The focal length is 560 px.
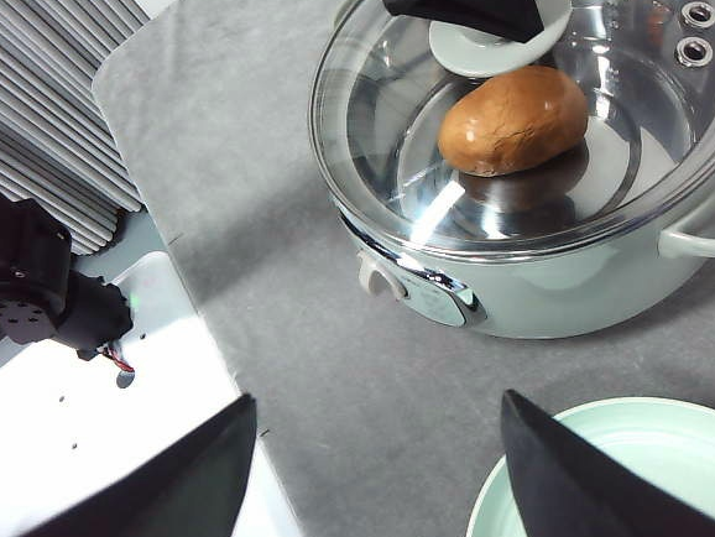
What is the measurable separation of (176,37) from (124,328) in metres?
0.369

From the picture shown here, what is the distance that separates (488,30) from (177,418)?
1.208 ft

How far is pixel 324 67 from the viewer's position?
1.196ft

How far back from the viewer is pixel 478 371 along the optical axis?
1.250ft

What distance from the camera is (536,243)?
26.1cm

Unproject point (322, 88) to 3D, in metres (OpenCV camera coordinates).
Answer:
(-0.022, -0.115, 0.361)

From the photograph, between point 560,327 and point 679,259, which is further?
point 560,327

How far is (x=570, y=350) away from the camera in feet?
1.190

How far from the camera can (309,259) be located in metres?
0.475

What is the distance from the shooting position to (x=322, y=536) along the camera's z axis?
0.375 metres

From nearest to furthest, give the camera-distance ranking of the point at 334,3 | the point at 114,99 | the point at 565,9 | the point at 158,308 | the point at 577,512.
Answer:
the point at 577,512 < the point at 565,9 < the point at 158,308 < the point at 334,3 < the point at 114,99

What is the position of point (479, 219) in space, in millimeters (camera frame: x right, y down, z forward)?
(85, -34, 388)

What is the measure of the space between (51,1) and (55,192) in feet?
1.631

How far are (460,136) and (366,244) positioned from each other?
0.096 metres

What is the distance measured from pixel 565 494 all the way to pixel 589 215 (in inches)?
11.93

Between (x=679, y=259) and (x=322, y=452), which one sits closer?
(x=679, y=259)

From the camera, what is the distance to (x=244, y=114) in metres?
0.581

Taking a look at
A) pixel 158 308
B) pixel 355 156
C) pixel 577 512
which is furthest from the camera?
pixel 158 308

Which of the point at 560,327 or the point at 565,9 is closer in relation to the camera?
the point at 565,9

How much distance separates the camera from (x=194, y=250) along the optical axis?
529mm

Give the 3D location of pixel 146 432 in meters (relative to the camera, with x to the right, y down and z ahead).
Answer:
(-0.172, 0.134, 0.464)

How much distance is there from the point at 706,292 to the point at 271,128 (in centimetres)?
40.1

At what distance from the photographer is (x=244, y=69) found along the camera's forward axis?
2.001 ft
